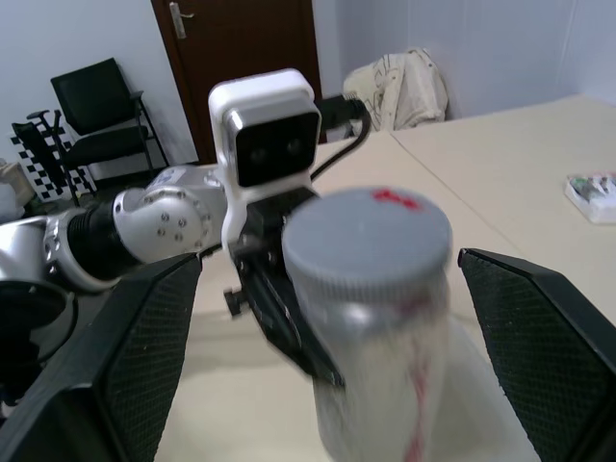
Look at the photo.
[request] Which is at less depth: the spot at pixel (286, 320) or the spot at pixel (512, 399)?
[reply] the spot at pixel (512, 399)
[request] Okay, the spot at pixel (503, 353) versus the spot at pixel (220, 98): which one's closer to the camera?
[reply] the spot at pixel (503, 353)
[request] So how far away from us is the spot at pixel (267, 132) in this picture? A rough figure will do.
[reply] 170 millimetres
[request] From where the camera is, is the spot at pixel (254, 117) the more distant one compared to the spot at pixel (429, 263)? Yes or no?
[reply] yes
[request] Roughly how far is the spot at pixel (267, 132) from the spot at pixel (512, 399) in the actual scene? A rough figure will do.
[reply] 135 millimetres
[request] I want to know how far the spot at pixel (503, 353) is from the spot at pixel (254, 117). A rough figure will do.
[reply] 128 millimetres
